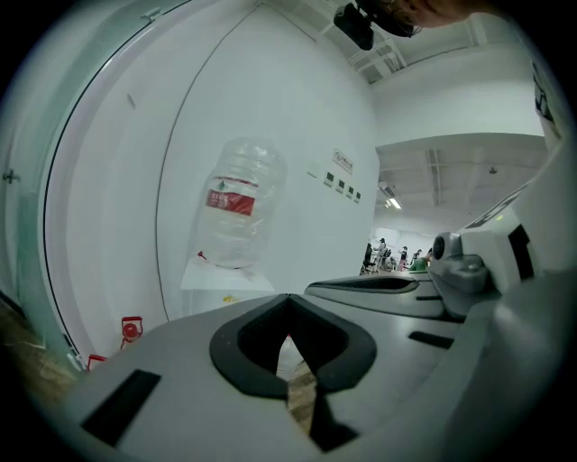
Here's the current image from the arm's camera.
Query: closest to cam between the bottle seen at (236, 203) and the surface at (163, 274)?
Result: the bottle seen at (236, 203)
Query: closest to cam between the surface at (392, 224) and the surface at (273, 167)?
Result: the surface at (273, 167)
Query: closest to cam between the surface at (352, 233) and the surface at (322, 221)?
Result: the surface at (322, 221)
